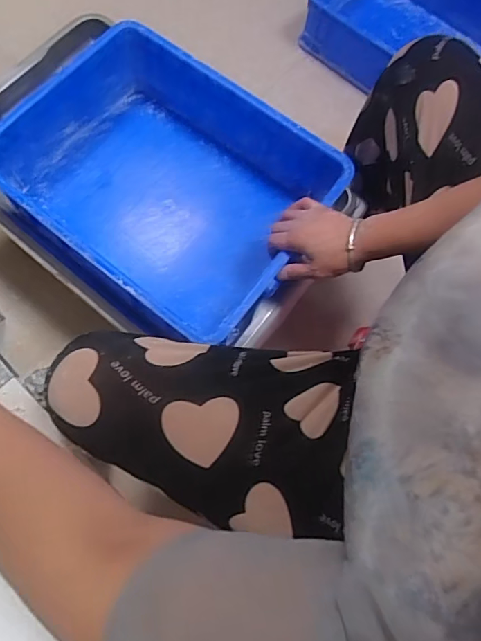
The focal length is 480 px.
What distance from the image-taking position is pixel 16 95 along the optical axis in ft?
2.446

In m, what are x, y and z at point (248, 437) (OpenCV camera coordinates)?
(0.006, 0.099, 0.433)

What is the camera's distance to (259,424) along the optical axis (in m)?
0.441

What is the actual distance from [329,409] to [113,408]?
197mm

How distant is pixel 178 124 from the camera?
0.795 m

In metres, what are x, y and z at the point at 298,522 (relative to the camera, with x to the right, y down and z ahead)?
(0.047, 0.166, 0.423)

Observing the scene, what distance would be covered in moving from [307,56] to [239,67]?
163mm

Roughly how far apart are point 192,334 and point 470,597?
429 mm

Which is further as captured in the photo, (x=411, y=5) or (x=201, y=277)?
(x=411, y=5)

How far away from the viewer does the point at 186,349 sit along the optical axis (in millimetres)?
470

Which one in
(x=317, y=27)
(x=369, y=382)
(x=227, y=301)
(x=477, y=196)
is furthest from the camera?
(x=317, y=27)

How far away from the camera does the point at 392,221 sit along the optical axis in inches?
21.02

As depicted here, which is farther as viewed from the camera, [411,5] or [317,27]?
[411,5]

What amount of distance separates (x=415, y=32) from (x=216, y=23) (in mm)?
489

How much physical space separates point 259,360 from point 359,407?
0.271 m

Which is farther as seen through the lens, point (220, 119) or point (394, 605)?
point (220, 119)

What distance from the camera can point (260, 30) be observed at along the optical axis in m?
1.131

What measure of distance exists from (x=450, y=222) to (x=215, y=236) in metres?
0.349

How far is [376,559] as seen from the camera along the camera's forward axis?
181mm

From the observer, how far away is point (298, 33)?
113.8 centimetres

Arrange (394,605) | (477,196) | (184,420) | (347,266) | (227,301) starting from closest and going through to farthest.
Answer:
(394,605)
(184,420)
(477,196)
(347,266)
(227,301)

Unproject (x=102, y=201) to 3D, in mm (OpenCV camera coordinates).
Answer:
(-221, -191, 744)

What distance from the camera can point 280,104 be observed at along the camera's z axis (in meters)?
1.096
